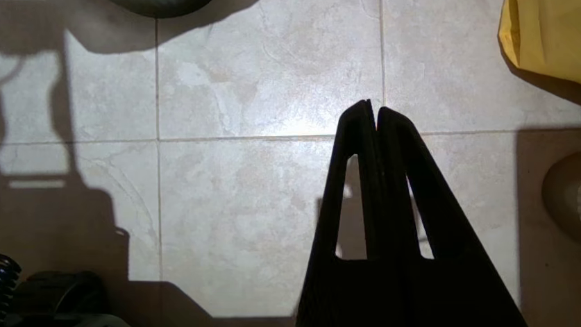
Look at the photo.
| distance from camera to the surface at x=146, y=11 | 58 centimetres |
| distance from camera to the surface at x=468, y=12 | 57 centimetres |
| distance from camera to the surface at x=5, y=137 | 64 centimetres |
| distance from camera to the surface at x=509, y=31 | 55 centimetres |
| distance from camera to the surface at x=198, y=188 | 62 centimetres |
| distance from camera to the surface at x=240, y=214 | 61 centimetres |
